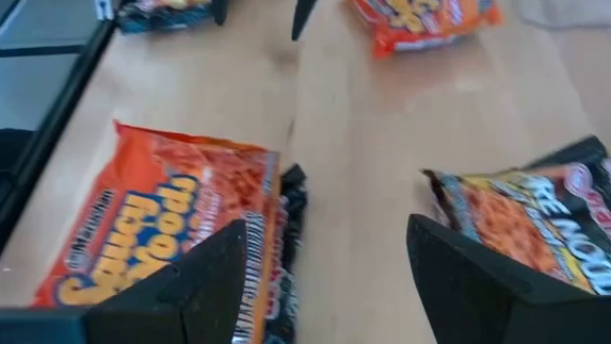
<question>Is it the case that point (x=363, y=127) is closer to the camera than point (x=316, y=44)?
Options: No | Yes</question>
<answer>Yes</answer>
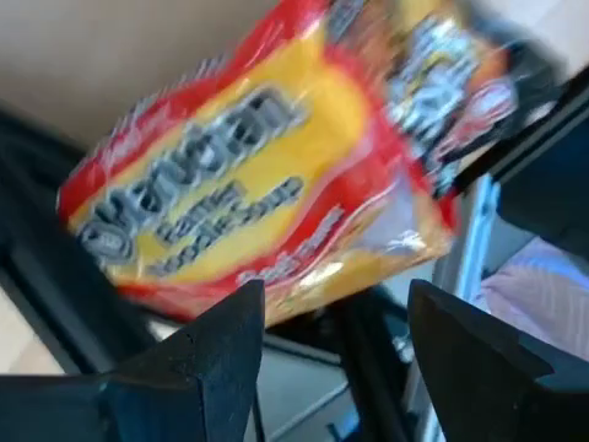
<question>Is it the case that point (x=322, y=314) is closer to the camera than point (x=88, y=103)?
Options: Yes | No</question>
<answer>No</answer>
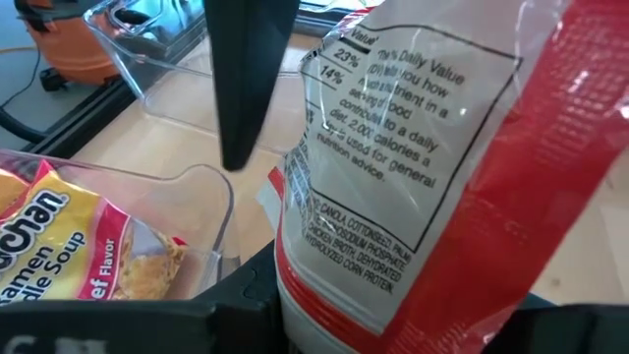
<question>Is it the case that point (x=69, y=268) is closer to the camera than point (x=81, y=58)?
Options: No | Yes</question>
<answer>Yes</answer>
